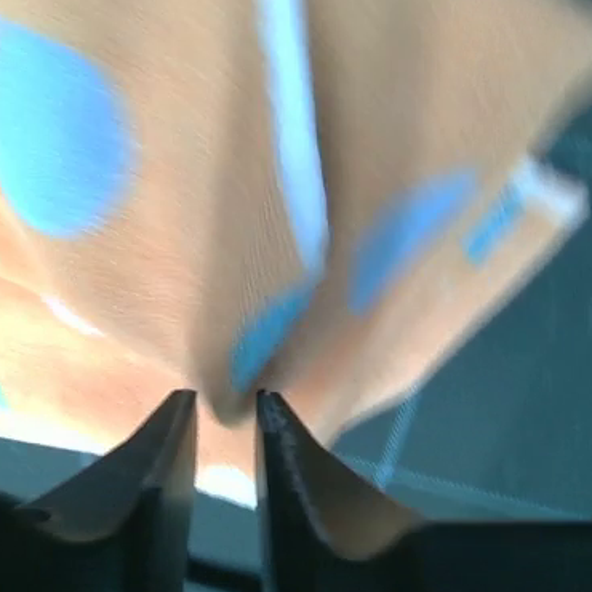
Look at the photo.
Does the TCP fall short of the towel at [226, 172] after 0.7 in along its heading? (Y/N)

Y

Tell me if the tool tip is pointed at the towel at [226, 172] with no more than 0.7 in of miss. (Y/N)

N

